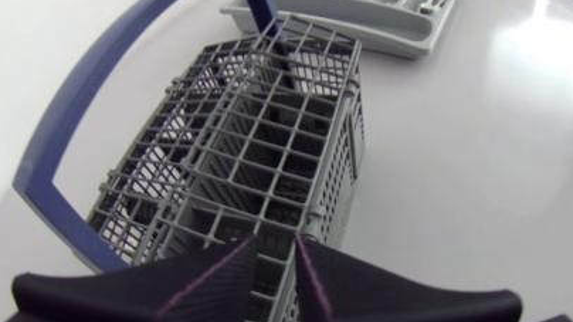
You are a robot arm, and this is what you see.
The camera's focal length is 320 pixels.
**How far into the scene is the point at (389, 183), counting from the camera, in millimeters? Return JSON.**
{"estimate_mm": 289}

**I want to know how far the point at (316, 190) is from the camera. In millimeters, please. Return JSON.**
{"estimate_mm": 164}

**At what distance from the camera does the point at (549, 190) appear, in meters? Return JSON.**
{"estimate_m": 0.24}

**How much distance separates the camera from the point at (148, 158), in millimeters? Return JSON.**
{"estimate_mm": 205}

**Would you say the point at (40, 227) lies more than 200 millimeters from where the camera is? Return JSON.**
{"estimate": true}

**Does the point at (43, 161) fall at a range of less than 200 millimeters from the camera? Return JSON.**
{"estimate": true}

